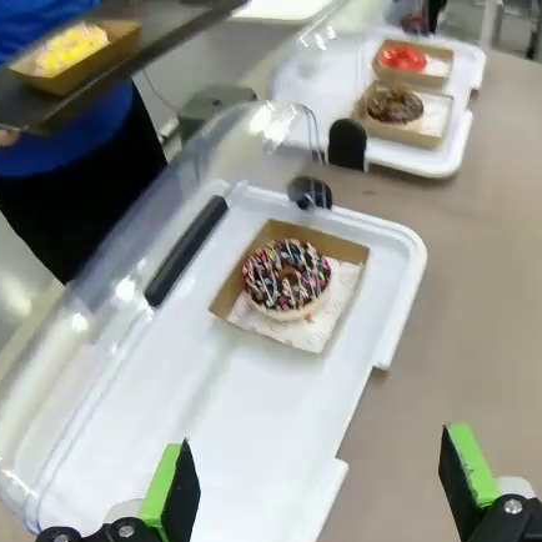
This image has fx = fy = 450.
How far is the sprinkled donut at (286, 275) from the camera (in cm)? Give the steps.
True span ~ 8.9 cm
Opposite edges: (258, 308), (317, 249)
Span in pixels = sqrt((317 - 258)**2 + (308 - 249)**2) = 83 px
Depth = focal length * true span / span in pixels = 450 * 8.9 / 83 = 48.3 cm
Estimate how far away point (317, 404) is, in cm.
43.1
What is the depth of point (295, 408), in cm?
43.0
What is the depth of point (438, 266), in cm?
51.9
